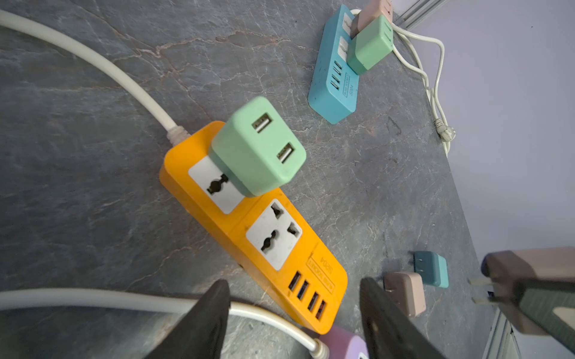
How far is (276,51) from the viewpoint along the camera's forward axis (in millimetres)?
225

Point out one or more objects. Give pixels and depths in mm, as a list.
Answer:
- bench [93, 155]: 118 mm
- orange strip [246, 214]: 132 mm
- green plug [258, 145]: 95 mm

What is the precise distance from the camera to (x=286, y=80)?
22.5 cm

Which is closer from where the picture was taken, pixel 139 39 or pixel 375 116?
pixel 139 39

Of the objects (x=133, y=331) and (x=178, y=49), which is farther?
(x=178, y=49)

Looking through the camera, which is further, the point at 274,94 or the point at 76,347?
the point at 274,94

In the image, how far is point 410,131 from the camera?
39.2 cm

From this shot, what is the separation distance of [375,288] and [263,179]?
0.07 meters

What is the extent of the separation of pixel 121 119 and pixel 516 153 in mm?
665

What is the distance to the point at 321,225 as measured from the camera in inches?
8.19

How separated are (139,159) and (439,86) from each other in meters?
0.66

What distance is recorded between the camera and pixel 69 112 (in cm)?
11.6

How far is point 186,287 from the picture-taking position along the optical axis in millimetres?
130

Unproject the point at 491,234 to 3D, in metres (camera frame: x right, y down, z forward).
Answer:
(0.461, 0.126, 0.465)

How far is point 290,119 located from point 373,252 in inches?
6.95

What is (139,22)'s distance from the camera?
0.15 metres

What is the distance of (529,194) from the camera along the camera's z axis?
42.3cm

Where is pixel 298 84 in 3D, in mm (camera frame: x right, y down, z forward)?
(8, -99, 235)
